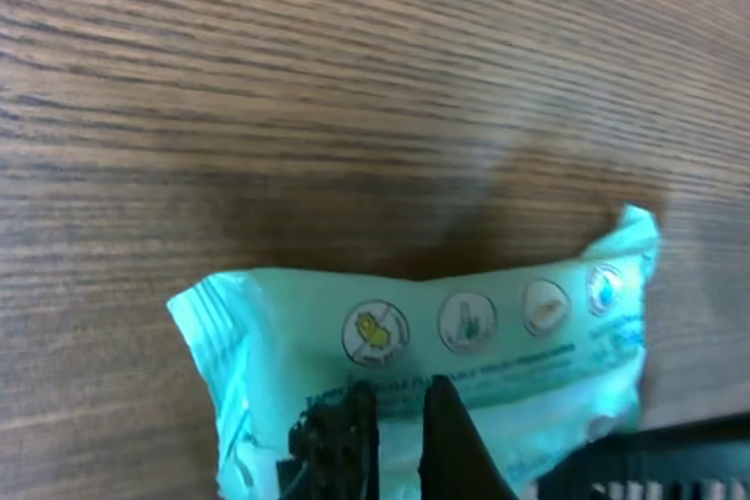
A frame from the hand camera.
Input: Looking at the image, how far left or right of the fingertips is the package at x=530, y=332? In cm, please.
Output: right: 3.1
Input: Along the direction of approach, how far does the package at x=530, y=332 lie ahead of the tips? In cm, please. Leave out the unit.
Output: 2.9
